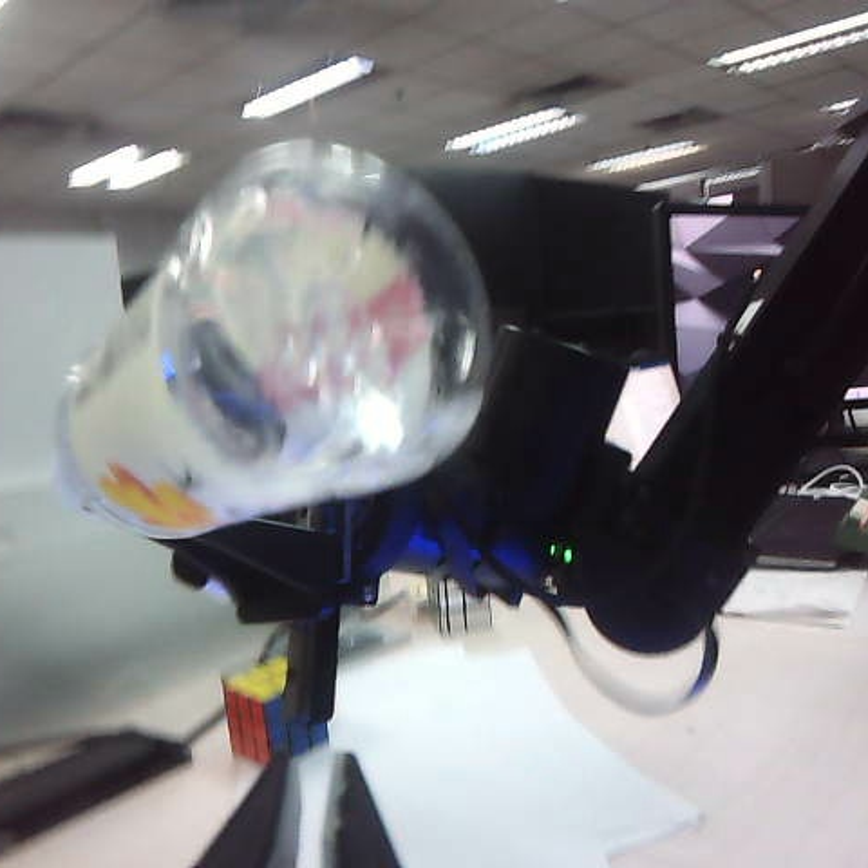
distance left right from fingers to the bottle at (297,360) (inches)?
left by 0.6

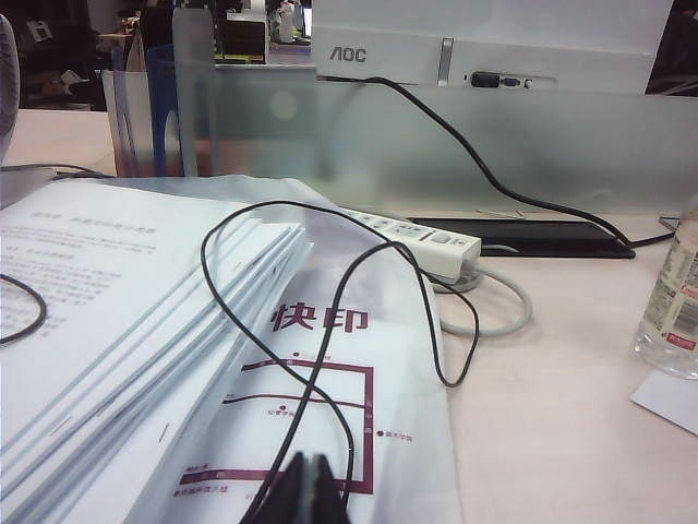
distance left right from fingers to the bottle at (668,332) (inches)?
right by 9.6

